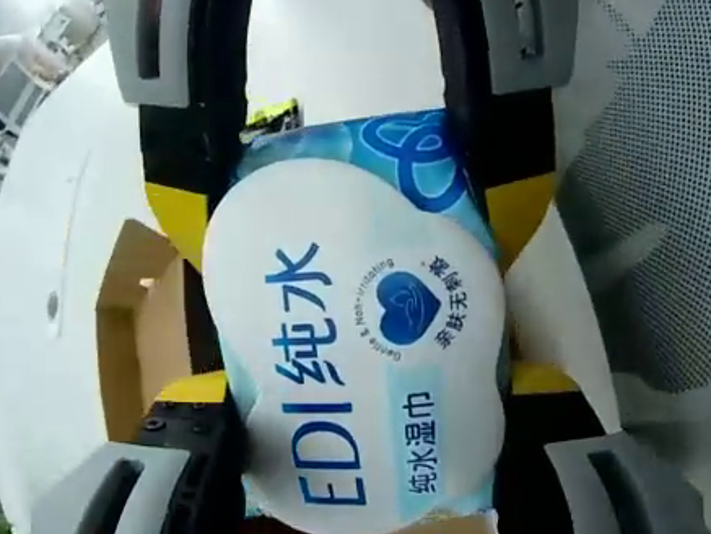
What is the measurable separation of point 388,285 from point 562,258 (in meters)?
0.19

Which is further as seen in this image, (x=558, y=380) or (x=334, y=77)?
(x=334, y=77)

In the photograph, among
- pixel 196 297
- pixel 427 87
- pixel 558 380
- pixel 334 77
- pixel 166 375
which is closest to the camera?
pixel 558 380

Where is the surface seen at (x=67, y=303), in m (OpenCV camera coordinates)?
(-0.377, 0.064, 0.337)

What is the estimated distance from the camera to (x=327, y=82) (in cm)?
30.2

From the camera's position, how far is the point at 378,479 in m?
0.07

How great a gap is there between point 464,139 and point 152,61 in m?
0.08

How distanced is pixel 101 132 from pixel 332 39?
403mm

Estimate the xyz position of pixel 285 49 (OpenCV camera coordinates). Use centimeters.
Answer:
(-8.2, -24.7, 33.5)

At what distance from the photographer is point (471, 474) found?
0.235 feet

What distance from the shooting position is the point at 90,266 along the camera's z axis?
337 mm

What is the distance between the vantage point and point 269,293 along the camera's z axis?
3.05 inches

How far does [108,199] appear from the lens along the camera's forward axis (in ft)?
1.17

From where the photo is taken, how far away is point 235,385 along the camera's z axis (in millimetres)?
82

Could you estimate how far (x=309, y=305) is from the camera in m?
0.08

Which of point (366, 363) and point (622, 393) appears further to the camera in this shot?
point (622, 393)

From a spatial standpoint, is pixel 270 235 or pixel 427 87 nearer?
pixel 270 235

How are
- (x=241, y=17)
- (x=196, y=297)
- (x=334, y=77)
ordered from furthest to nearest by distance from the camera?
(x=334, y=77)
(x=196, y=297)
(x=241, y=17)

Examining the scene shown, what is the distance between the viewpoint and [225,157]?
78 millimetres

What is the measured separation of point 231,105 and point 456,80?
5.4 centimetres

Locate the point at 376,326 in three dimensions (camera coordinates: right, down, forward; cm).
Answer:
(0.5, 1.3, 7.5)

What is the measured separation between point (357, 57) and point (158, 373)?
345 mm

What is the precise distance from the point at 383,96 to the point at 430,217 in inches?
9.83
